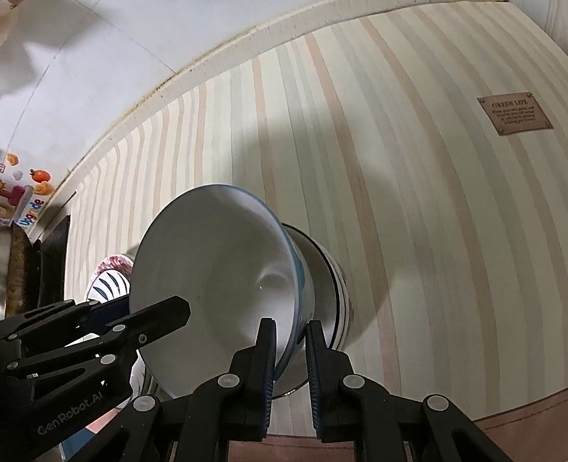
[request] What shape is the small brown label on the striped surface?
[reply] Rectangular.
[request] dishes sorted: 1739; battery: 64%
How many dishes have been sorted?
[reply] 1739 dishes have been sorted.
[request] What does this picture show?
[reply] A black robotic gripper is holding a pale, round dish by its rim above a striped surface, with other dishes close by.
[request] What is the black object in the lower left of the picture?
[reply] It is part of a black mechanical gripper.
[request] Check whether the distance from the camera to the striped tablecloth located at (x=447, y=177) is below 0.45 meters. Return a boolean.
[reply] True
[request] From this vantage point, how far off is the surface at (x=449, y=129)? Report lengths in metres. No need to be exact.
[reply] 0.20
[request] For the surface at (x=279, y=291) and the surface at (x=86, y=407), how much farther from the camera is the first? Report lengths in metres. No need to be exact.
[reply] 0.10
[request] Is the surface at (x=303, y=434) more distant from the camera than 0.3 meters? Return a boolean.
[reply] False
